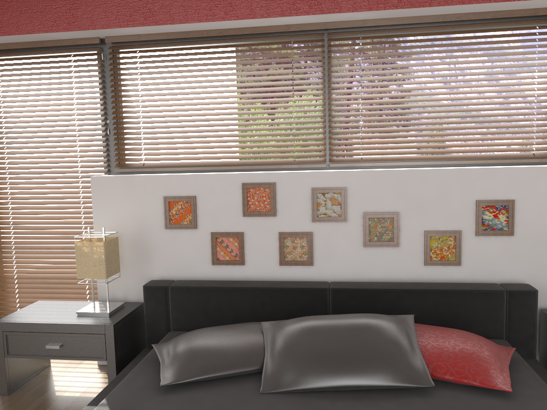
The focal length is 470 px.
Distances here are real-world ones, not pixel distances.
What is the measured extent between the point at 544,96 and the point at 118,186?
2.59 meters

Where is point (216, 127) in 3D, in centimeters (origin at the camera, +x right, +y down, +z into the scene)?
(-38, -51, 313)

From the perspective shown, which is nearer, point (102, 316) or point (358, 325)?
point (358, 325)

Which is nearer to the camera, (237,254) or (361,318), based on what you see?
(361,318)

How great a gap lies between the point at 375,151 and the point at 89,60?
196 cm

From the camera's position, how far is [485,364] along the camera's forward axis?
1987mm

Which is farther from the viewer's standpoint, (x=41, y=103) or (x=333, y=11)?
(x=41, y=103)

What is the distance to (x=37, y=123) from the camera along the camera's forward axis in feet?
10.8

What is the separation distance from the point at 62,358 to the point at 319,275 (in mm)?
1492

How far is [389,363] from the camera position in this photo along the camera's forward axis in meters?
1.96

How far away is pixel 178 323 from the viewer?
8.98 ft

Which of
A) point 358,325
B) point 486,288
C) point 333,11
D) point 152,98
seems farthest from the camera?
point 152,98

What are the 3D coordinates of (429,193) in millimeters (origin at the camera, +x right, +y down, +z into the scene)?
(872, -64, 2653)

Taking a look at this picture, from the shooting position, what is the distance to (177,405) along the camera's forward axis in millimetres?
1887

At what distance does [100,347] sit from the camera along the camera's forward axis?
2.54 m

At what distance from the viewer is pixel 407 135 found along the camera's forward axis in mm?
2904

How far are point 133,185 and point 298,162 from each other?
1.03m

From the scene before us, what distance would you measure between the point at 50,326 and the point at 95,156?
1171mm

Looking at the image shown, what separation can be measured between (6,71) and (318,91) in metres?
2.12

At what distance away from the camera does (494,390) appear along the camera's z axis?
1941mm

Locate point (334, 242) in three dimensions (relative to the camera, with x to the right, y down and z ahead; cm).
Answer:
(36, 22, 275)

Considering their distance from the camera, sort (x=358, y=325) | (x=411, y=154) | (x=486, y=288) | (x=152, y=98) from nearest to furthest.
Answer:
(x=358, y=325)
(x=486, y=288)
(x=411, y=154)
(x=152, y=98)

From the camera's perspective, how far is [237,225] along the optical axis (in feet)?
9.26
